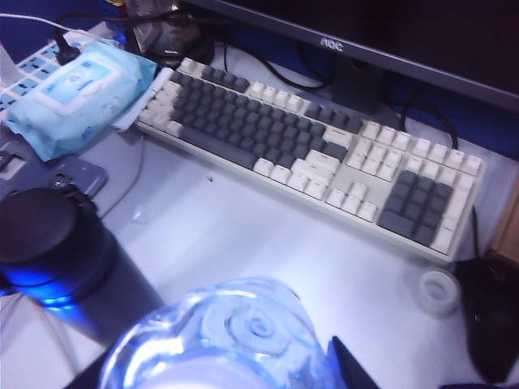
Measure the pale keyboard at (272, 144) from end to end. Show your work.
Real size ≈ 44.3 cm
Opposite edges: (149, 101), (469, 213)
Apparent size = √((469 − 149)² + (213 − 101)²) = 339 px
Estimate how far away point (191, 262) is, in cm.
42.9
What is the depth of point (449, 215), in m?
0.407
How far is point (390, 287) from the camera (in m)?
0.403
